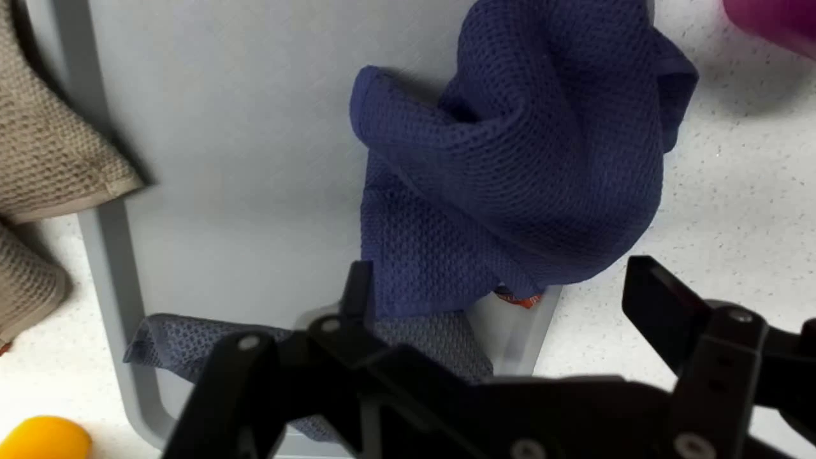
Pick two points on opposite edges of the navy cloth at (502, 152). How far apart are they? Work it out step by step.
True span ≈ 18.0 cm
Endpoints: (368, 164), (676, 138)
Apparent span = √((676 - 368)² + (164 - 138)²) = 309 px
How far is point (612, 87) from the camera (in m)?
0.218
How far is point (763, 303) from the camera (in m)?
0.356
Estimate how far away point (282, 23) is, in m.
0.244
